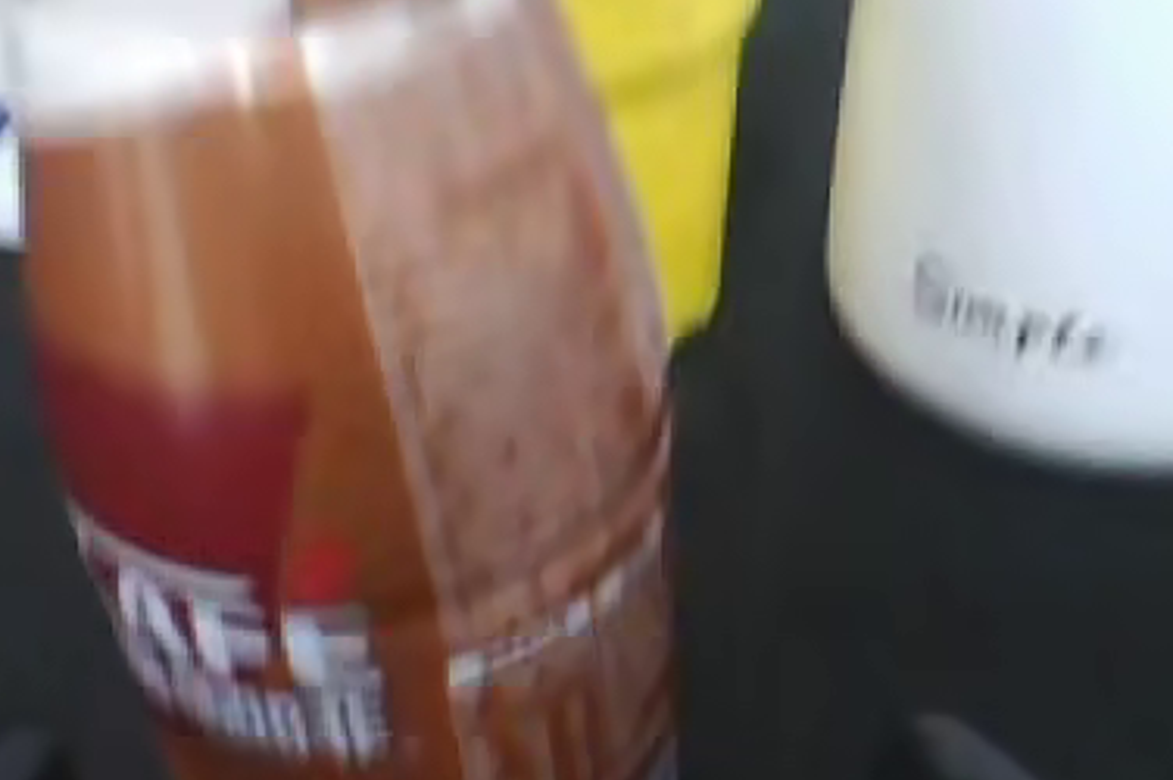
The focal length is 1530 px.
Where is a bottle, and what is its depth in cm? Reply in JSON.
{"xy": [344, 291], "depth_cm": 10.7}
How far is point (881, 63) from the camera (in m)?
0.205
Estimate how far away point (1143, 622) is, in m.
0.184
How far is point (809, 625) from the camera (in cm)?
19.0
